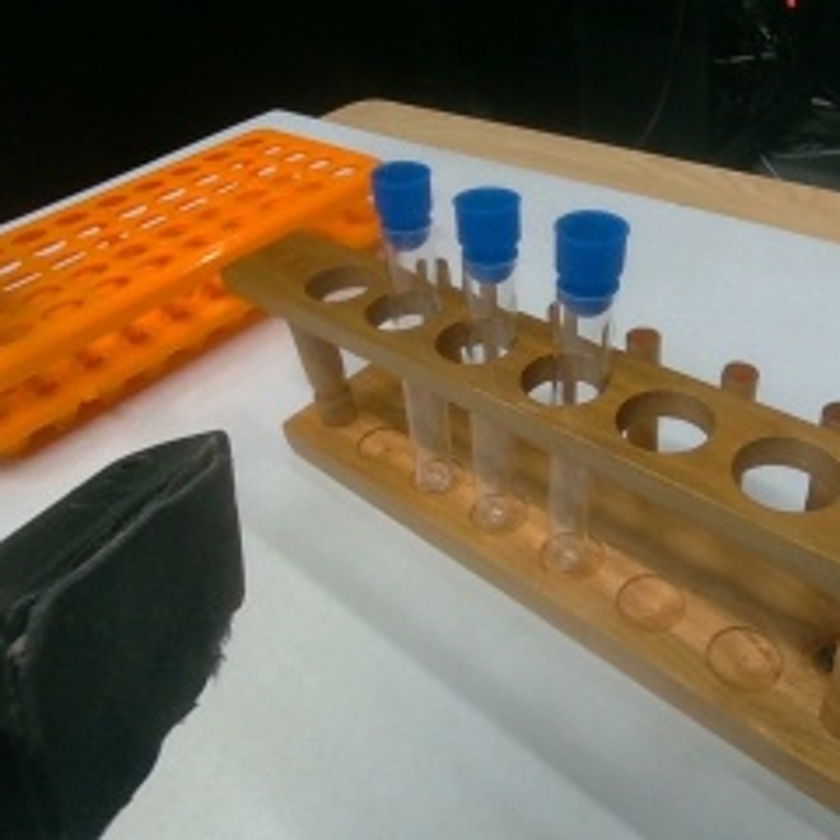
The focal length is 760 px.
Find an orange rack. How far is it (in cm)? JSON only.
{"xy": [85, 299], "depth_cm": 32.9}
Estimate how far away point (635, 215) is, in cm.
43.5
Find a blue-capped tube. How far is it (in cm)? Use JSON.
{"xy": [589, 232], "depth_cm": 16.9}
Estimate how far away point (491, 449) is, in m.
0.23
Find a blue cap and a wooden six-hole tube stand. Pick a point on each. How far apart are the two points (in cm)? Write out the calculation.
Blue cap: pixel (488, 204), depth ≈ 18.0 cm
Wooden six-hole tube stand: pixel (785, 617), depth ≈ 21.4 cm
Offset in the image plane ≈ 13.4 cm
Depth offset = 21.4 − 18.0 = 3.4 cm
Straight-line distance = √(offset in the image plane² + depth offset²) = √(13.4² + 3.4²) = 13.8 cm
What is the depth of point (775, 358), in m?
0.33
